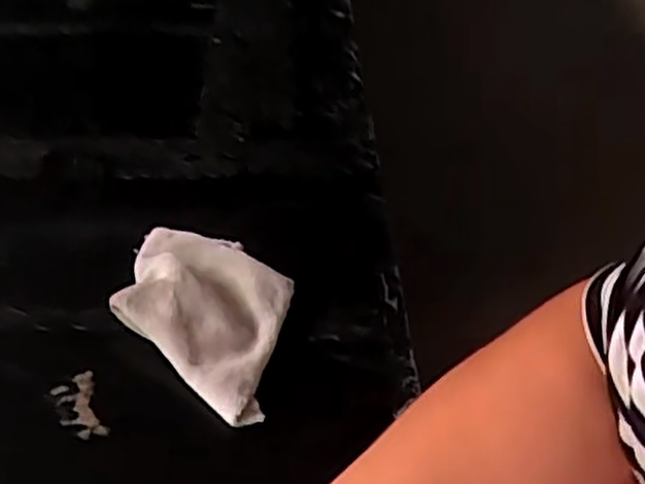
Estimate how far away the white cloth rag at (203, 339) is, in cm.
63.8
